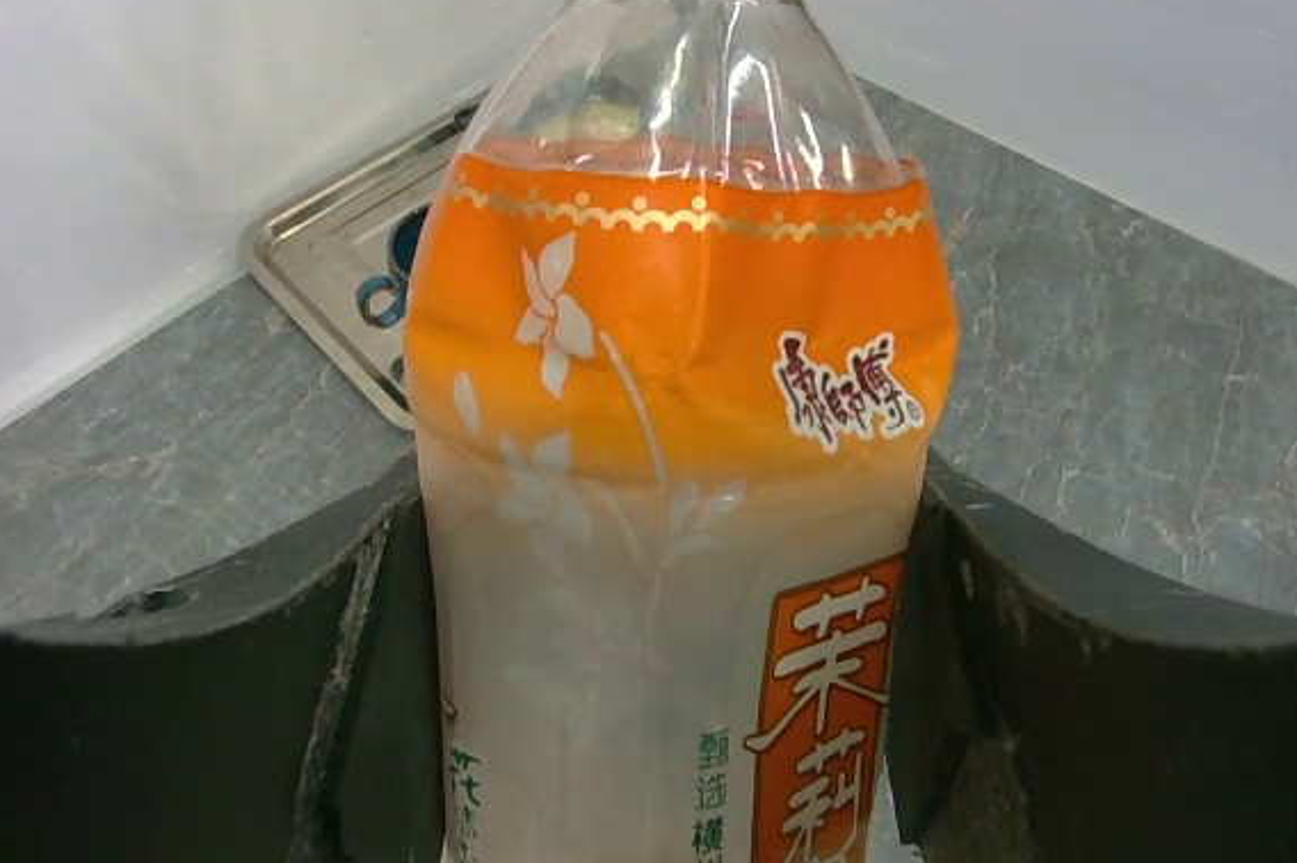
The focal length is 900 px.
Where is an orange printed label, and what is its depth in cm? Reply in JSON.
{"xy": [823, 695], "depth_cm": 9.7}
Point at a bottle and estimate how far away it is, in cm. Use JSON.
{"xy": [681, 350], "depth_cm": 8.1}
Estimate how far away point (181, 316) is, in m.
0.631
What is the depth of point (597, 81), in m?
0.090
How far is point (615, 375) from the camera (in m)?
0.081
